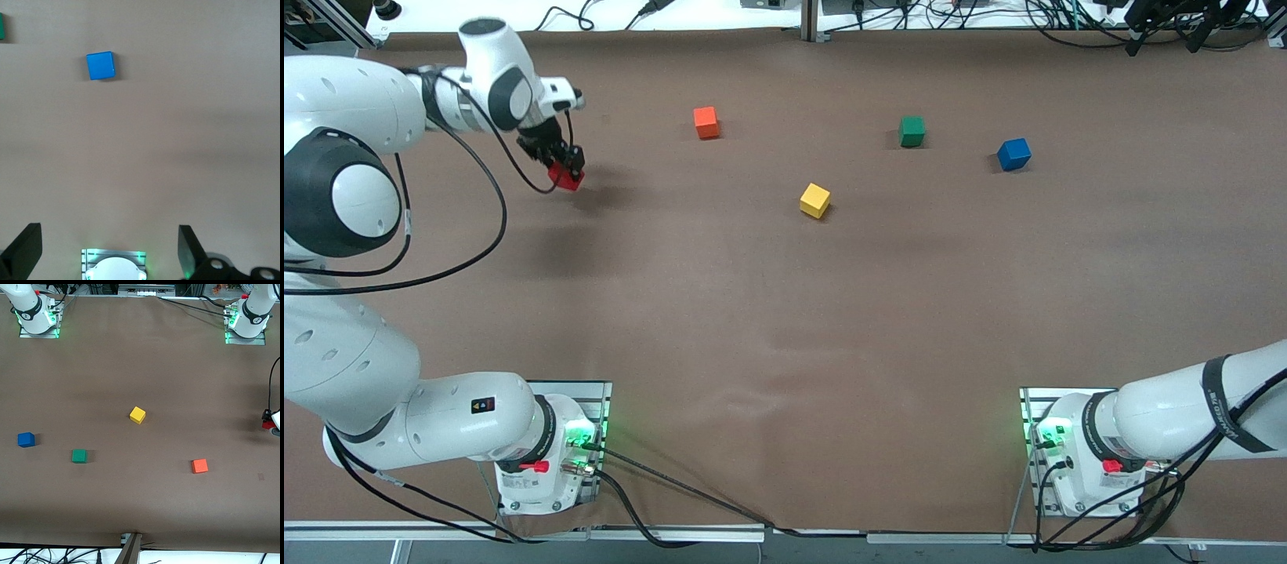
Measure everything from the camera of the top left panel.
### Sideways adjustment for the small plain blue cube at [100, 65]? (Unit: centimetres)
Left by 4.0 cm.

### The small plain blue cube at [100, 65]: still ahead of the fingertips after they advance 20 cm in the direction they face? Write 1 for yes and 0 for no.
1

